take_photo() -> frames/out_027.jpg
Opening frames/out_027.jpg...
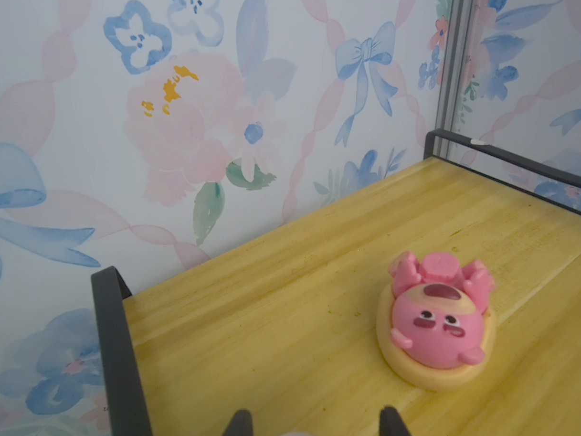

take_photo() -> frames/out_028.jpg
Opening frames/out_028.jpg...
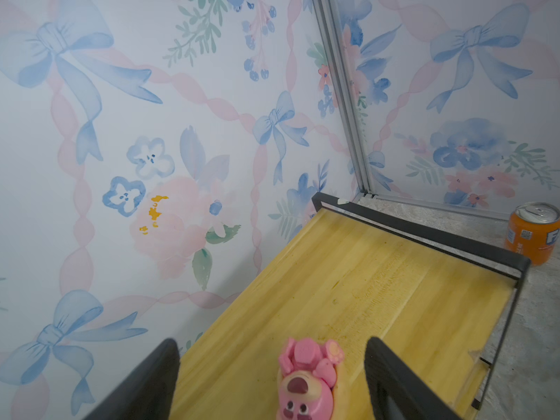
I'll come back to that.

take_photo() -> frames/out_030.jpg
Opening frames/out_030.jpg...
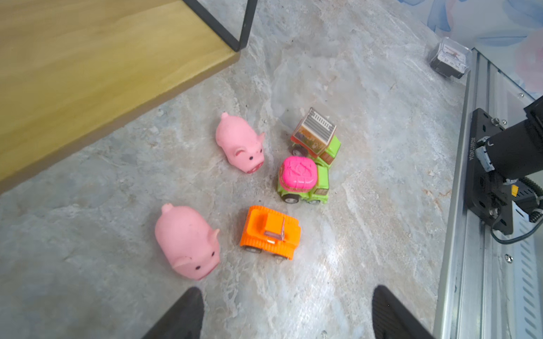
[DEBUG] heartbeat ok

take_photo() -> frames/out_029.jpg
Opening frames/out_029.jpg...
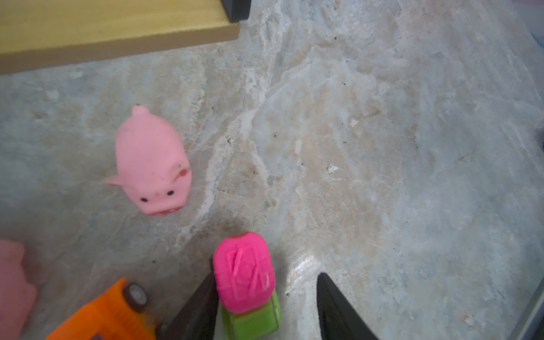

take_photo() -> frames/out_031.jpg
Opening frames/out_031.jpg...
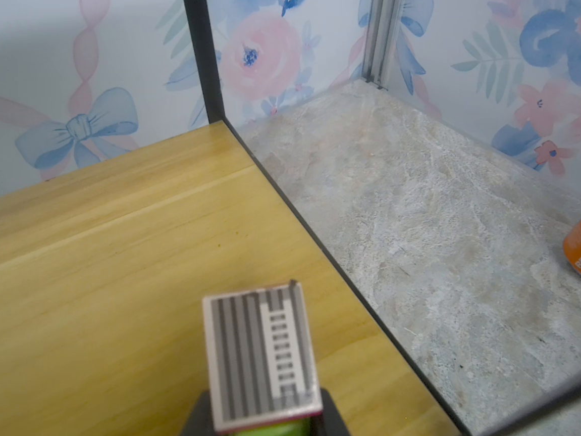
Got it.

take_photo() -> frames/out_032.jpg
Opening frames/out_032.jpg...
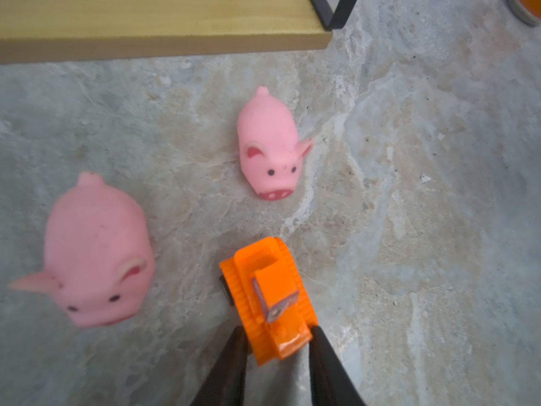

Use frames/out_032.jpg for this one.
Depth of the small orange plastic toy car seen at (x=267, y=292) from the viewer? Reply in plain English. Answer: The camera's distance to the small orange plastic toy car seen at (x=267, y=292) comes out to 0.075m.
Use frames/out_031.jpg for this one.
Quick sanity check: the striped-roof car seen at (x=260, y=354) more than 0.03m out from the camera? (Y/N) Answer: Y
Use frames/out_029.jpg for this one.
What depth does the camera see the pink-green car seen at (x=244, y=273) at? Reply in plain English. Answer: Looking through the camera, the pink-green car seen at (x=244, y=273) is about 0.080m away.
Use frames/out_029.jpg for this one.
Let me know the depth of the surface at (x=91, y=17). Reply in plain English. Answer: From the lens, the surface at (x=91, y=17) is about 0.106m away.
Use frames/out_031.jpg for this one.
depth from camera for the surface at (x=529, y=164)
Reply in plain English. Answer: The distance from the camera to the surface at (x=529, y=164) is 0.533m.
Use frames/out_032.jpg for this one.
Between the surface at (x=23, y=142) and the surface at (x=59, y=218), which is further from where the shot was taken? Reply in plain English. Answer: Of the surface at (x=59, y=218) and the surface at (x=23, y=142), the one sitting further away is the surface at (x=23, y=142).
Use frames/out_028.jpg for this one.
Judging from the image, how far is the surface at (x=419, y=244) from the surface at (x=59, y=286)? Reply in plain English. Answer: A string stretched from the surface at (x=419, y=244) to the surface at (x=59, y=286) would measure 0.492m.
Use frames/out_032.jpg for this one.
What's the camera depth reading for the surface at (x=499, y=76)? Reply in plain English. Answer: The depth of the surface at (x=499, y=76) is 0.216m.
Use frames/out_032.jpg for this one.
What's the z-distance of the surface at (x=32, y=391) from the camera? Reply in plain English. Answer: The range from the camera to the surface at (x=32, y=391) is 0.080m.
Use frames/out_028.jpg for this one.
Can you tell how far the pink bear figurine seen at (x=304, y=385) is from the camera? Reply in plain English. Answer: Measured from the camera, the pink bear figurine seen at (x=304, y=385) is 0.153m away.
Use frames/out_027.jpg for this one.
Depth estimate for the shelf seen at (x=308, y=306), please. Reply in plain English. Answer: The photo places the shelf seen at (x=308, y=306) at a depth of 0.182m.
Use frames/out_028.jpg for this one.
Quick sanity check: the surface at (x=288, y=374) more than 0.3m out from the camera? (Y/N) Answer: N
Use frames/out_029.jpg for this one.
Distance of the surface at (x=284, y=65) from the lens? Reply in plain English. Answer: The distance between the lens and the surface at (x=284, y=65) is 0.146m.
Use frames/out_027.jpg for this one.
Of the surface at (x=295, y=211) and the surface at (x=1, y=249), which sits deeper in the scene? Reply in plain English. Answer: Seen from the camera, of the surface at (x=295, y=211) and the surface at (x=1, y=249) the further one is the surface at (x=295, y=211).
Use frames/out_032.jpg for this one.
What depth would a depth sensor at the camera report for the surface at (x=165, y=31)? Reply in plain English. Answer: The surface at (x=165, y=31) lies at roughly 0.126m from the camera.
